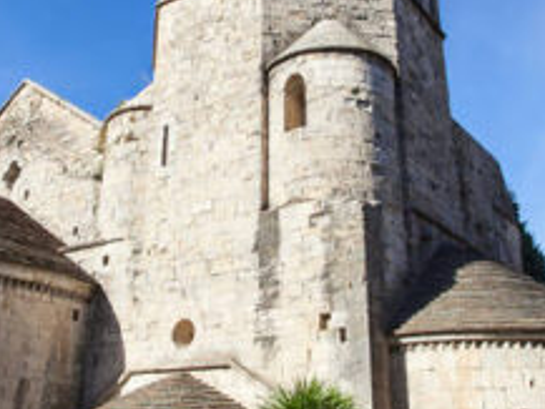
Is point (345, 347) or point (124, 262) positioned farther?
point (124, 262)

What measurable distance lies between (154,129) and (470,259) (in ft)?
24.5

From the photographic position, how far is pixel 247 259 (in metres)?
14.2

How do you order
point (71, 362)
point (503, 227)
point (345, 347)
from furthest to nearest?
point (503, 227) → point (71, 362) → point (345, 347)

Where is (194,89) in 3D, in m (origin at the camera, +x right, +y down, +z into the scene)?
(-1.77, -2.62, 16.25)

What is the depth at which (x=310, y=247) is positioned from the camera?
44.7 feet

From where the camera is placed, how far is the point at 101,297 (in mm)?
16119

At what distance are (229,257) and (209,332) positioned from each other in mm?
1498

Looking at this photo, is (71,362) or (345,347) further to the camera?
(71,362)

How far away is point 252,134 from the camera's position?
1517 cm

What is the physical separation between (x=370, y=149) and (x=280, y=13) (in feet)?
13.0

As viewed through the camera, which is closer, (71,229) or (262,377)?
(262,377)

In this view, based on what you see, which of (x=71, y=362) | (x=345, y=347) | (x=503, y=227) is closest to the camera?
(x=345, y=347)

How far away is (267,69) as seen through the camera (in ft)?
51.0

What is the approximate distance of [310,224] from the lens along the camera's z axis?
45.1ft

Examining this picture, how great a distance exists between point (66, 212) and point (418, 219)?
878 cm

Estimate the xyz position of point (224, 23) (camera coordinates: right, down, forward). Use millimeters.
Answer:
(-1099, -4141, 16380)

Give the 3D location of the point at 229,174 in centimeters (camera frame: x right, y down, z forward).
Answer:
(-90, -64, 1512)

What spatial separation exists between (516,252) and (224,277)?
11.1 m

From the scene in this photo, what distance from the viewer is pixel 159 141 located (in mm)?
16390

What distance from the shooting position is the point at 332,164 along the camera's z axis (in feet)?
46.5

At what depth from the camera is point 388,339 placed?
42.8 feet

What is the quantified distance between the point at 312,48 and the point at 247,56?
66.0 inches
